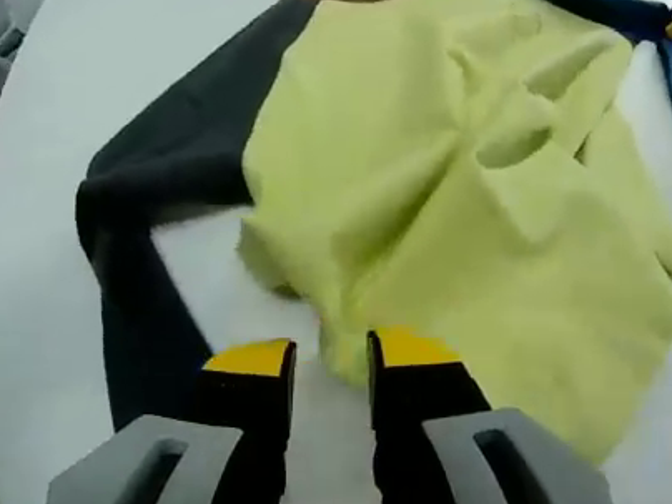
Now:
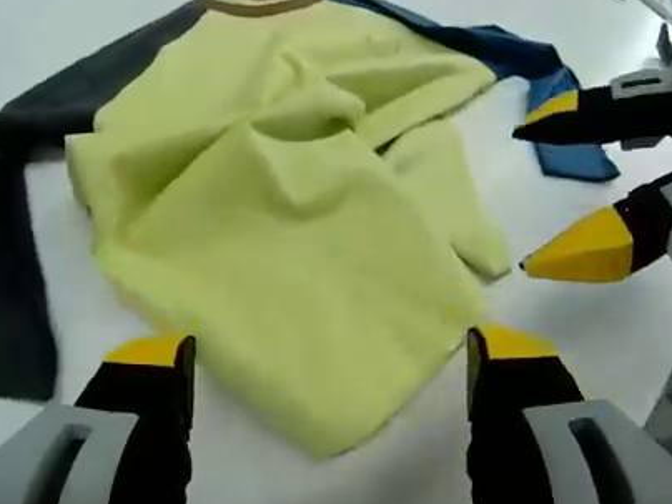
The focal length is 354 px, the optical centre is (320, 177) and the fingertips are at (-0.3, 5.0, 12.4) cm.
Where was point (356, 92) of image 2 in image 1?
[537, 90]
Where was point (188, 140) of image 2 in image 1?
[408, 191]
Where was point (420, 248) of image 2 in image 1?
[634, 263]
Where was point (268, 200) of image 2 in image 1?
[507, 243]
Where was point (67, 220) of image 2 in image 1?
[240, 297]
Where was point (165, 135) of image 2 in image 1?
[379, 190]
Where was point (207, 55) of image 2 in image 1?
[344, 58]
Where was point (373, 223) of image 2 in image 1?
[592, 244]
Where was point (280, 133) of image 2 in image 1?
[496, 160]
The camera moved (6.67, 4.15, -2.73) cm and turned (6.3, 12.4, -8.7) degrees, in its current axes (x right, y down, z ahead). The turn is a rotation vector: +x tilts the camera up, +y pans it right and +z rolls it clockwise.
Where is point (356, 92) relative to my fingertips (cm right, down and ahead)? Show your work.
In image 1: (537, 90)
Lens distortion: too large to triangulate
Depth by eye ≈ 22.5 cm
Right of the camera ≈ 2.3 cm
Down from the camera ≈ -5.6 cm
From the fingertips = (right, down, depth) − fingertips = (2.3, -5.6, 22.5) − (-0.3, 5.0, 12.4) = (2.6, -10.6, 10.1) cm
Is that point where the fingertips would close? no
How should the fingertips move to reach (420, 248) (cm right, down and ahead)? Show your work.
In image 1: (634, 263)
Lens distortion: too large to triangulate
Depth by eye ≈ 17.0 cm
Right of the camera ≈ 5.0 cm
Down from the camera ≈ 3.5 cm
From the fingertips = (right, down, depth) − fingertips = (5.0, 3.5, 17.0) − (-0.3, 5.0, 12.4) = (5.3, -1.5, 4.6) cm
Is that point where the fingertips would close? no
